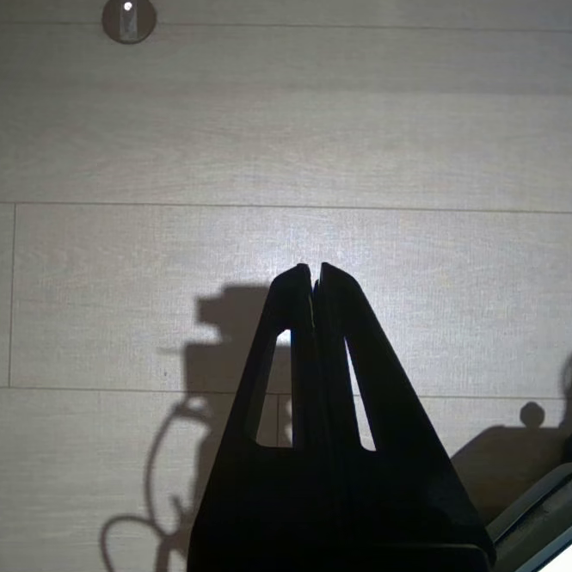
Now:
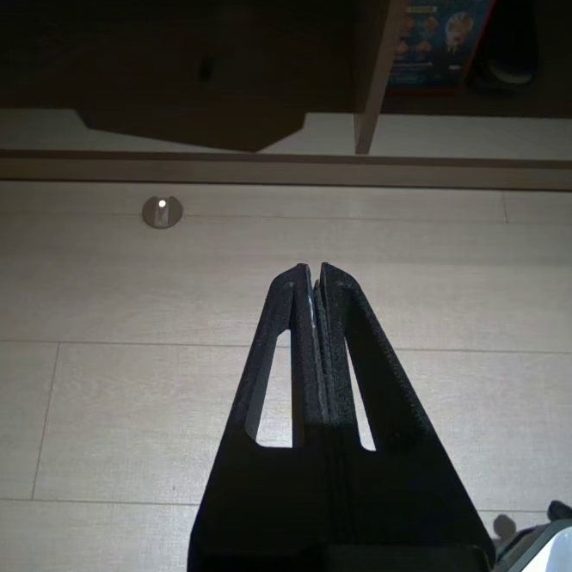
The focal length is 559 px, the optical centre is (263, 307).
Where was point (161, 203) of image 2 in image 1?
[126, 5]
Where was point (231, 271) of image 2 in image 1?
[223, 105]
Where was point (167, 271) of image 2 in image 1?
[140, 105]
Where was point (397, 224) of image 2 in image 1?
[444, 34]
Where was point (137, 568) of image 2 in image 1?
[130, 457]
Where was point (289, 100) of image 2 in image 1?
out of view
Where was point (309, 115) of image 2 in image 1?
out of view
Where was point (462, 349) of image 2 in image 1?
[510, 210]
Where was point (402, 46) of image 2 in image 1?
out of view
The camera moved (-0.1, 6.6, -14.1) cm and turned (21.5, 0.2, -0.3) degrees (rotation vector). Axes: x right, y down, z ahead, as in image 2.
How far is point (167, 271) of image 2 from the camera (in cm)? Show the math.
Same point in image 1: (140, 105)
Lens distortion: small
Corrected for the turn = (140, 105) rotated by (-21.5, -0.2, 0.3) degrees = (146, 322)
Shift in y = 322 - 271 = 51 px
Pixels from centre = 322 - 307 = 15 px
Depth = (focal length * move down - pixels from centre * move ahead) / shift = (559 * 6.6 - 15 * (-14.1)) / 51 = (3689.4 - (-211.5)) / 51 = 3900.9 / 51 = 76.5 cm
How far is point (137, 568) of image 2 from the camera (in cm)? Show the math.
Same point in image 1: (130, 457)
Lens distortion: small
Corrected for the turn = (130, 457) rotated by (-21.5, -0.2, 0.3) degrees = (99, 720)
Shift in y = 720 - 568 = 152 px
Pixels from centre = 720 - 307 = 413 px
Depth = (focal length * move down - pixels from centre * move ahead) / shift = (559 * 6.6 - 413 * (-14.1)) / 152 = (3689.4 - (-5823.3)) / 152 = 9512.7 / 152 = 62.6 cm
